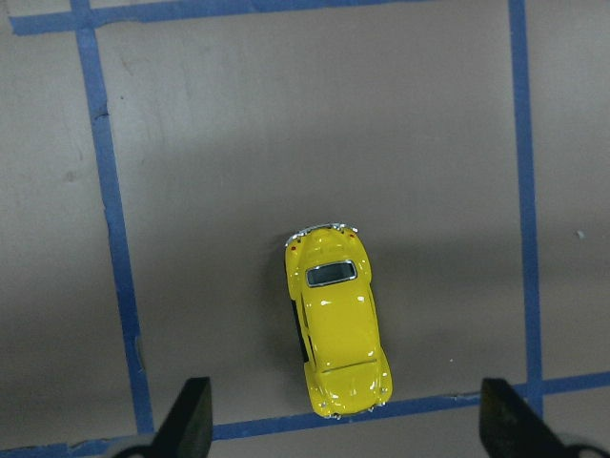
Where in the image do you see the yellow beetle car, and how far from the camera (in inches)? Return JSON.
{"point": [336, 323], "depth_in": 9.0}
